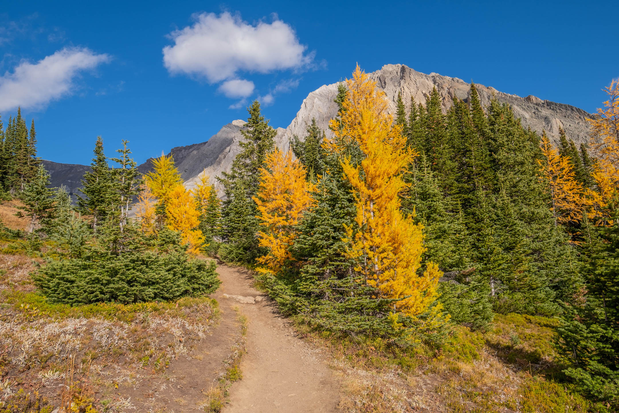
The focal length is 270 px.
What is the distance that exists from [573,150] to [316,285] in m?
59.8

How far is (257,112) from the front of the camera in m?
32.4

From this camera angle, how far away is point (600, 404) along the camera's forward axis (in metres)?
9.00

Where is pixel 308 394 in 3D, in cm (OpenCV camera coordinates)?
(-3, 691, 986)

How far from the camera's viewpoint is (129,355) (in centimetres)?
928

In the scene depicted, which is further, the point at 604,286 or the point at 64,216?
the point at 64,216

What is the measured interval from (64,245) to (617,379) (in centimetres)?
2506

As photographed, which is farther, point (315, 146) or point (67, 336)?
point (315, 146)

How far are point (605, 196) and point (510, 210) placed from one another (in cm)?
1290

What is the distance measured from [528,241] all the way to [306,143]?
94.9 ft

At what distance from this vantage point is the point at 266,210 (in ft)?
71.3

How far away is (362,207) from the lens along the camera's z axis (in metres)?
13.5

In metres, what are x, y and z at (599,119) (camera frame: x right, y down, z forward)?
(21.42, -6.42, 19.80)

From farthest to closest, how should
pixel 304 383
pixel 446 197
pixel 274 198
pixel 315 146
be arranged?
pixel 315 146
pixel 446 197
pixel 274 198
pixel 304 383

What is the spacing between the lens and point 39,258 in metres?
15.9

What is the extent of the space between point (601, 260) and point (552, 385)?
5293 millimetres

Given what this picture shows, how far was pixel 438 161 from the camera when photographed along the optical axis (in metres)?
32.2

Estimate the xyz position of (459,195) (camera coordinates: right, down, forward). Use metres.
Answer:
(16.47, -1.25, 29.50)

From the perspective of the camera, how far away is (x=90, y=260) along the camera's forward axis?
1241cm

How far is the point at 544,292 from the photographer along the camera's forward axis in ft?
78.0

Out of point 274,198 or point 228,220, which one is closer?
point 274,198

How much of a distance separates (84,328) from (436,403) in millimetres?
12670

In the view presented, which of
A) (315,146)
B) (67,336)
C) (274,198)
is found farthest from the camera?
(315,146)
